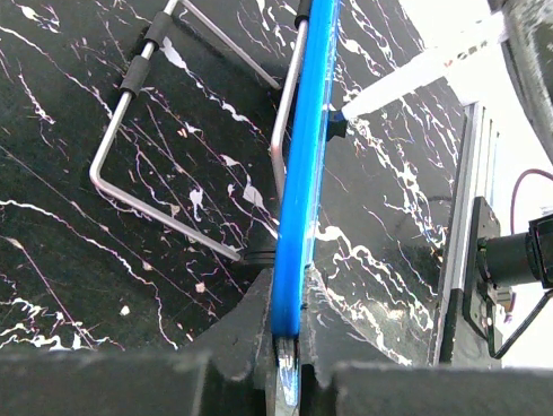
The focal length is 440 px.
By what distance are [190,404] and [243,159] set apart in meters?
0.281

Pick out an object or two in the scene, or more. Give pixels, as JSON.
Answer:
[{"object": "bent wire stand", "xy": [114, 126]}]

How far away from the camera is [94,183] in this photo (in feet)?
0.770

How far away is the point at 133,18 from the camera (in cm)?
28.0

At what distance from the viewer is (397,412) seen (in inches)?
1.54

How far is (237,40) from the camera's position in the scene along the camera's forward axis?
343 mm

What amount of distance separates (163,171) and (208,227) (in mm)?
44

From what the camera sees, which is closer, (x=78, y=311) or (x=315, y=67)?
(x=315, y=67)

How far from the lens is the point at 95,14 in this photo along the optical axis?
0.858 ft

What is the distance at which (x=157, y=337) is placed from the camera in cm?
23.8

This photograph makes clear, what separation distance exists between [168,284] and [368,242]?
0.688 ft

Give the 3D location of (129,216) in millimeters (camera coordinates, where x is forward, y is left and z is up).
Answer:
(244, 81, -5)

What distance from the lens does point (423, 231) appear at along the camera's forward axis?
481 mm

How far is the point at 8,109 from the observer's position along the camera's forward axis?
215 mm

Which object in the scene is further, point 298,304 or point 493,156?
point 493,156

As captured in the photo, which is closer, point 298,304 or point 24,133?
point 298,304

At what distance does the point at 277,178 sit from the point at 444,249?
0.279 metres

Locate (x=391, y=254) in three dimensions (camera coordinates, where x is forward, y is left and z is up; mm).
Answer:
(423, -111, -46)
